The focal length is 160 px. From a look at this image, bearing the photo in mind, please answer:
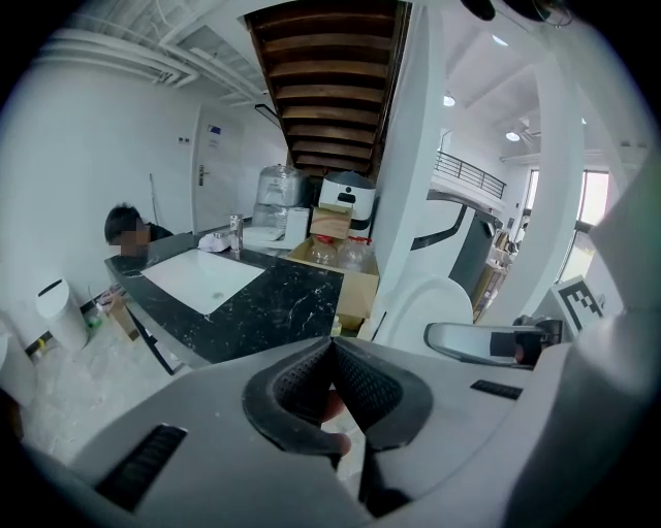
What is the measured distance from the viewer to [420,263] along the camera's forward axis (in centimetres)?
102.8

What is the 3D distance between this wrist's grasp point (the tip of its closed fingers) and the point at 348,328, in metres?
1.061

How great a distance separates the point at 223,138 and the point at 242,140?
1.429 feet

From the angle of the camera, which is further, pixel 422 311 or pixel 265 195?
pixel 265 195

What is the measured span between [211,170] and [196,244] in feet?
7.489

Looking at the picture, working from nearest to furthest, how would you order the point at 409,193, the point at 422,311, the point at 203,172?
the point at 422,311 < the point at 409,193 < the point at 203,172

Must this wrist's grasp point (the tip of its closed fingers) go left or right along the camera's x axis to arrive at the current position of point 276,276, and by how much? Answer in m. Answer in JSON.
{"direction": "left", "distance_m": 0.198}

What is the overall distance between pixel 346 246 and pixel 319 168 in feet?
6.020

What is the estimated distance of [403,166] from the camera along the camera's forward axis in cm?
82.9

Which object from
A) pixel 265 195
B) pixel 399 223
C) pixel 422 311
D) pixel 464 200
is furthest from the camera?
pixel 265 195

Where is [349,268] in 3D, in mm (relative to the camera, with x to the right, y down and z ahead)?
(150, 49, 1181)

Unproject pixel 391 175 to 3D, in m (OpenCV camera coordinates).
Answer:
(0.518, -0.723, 1.162)

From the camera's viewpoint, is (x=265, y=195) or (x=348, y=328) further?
(x=265, y=195)

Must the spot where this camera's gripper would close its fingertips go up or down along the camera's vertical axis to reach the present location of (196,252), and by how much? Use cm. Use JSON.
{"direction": "up", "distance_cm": 10.1}

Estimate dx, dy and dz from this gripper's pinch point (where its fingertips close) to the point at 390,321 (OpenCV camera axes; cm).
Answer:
(5.2, 0.5, 3.3)

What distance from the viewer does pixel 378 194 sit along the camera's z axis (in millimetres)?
1777

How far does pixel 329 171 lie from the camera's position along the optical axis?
2.294 meters

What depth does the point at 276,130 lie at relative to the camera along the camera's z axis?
9.513 ft

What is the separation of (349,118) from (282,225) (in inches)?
57.93

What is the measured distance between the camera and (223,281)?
459 millimetres

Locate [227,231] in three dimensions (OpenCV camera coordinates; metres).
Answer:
(-0.403, -0.122, 0.551)

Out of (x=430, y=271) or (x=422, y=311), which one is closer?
(x=422, y=311)

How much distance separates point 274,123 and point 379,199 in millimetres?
3044

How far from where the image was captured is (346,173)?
1.306 m

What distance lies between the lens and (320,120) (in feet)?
4.960

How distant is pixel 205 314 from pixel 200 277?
0.650 ft

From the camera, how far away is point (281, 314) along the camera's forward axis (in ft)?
1.246
